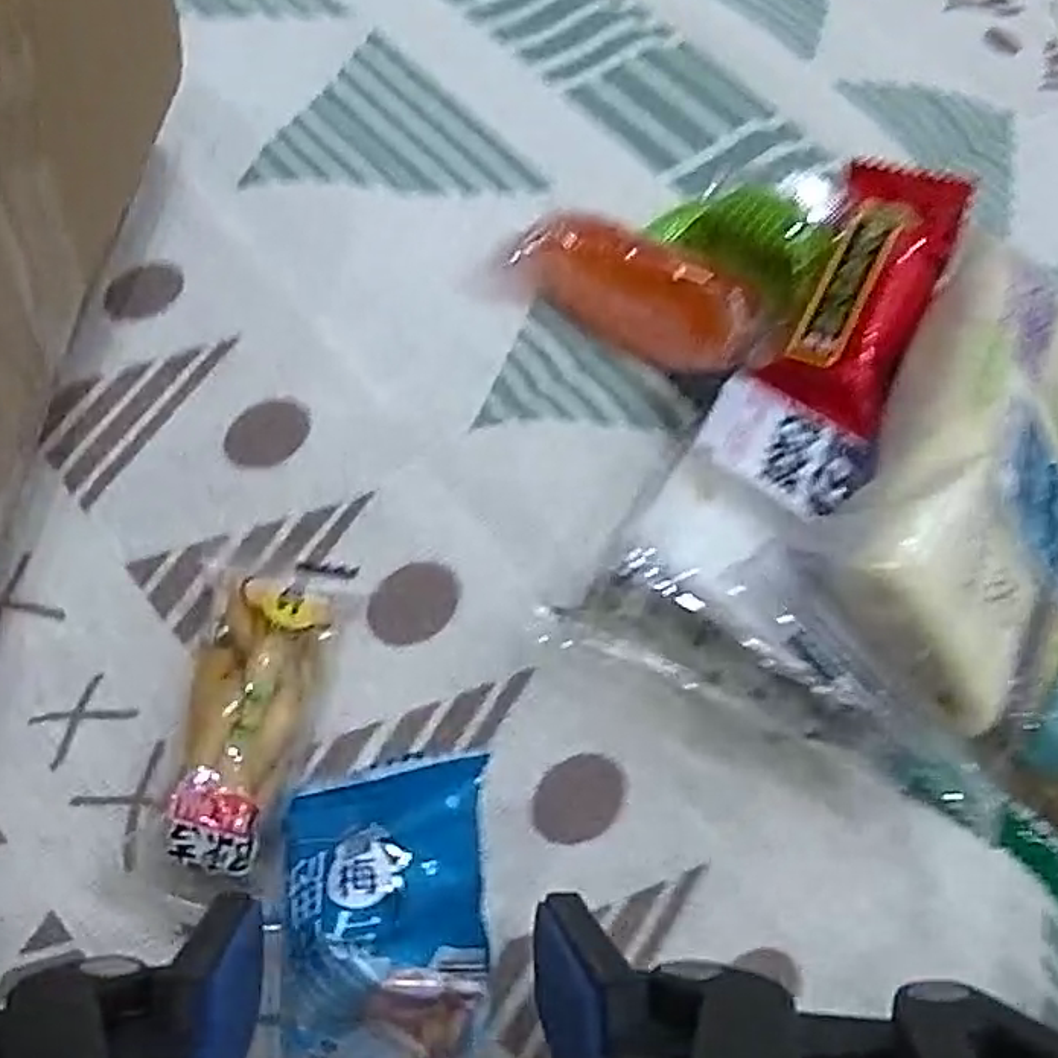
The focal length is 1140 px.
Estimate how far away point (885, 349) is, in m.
0.22
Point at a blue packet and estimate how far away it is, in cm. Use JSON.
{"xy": [381, 952], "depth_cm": 14.2}
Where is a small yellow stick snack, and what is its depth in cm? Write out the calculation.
Location: (251, 723)
Endpoints: (187, 712), (296, 741)
Apparent span = √((296 − 187)² + (741 − 712)²) = 113 px
True span ≈ 1.9 cm
Distance from the camera = focal length × true span ÷ apparent span = 1140 × 1.9 ÷ 113 = 19.2 cm
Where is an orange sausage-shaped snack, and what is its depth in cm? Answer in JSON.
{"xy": [632, 289], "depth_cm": 24.1}
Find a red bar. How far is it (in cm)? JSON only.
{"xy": [868, 289], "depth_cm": 22.0}
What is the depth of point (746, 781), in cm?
20.2
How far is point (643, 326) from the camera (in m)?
0.24
